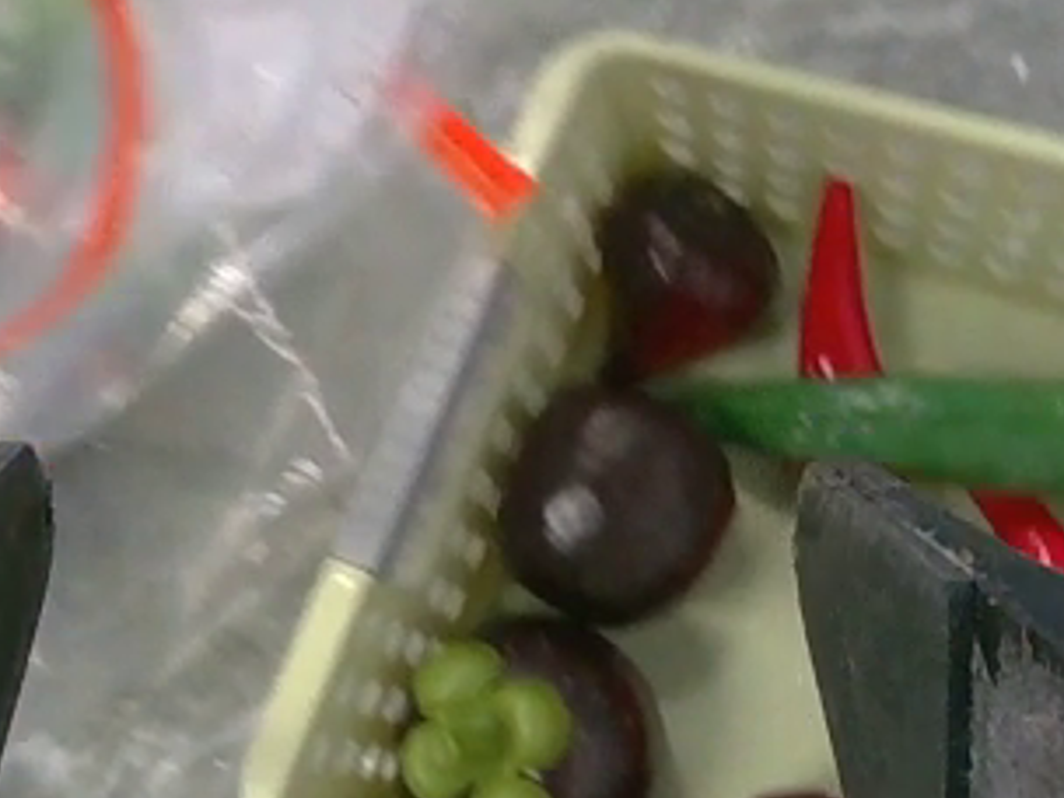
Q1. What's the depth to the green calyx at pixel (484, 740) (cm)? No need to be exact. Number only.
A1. 31

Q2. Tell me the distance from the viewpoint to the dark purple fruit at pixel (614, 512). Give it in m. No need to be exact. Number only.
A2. 0.32

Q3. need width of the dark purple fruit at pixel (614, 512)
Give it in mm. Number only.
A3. 51

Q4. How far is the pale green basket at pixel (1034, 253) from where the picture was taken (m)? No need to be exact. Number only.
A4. 0.34

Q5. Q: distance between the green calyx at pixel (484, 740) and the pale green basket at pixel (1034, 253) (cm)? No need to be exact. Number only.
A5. 18

